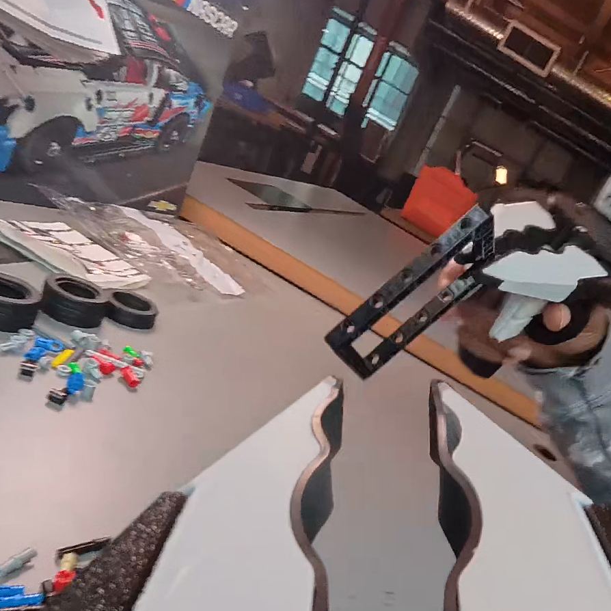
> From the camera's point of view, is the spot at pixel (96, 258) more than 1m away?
No
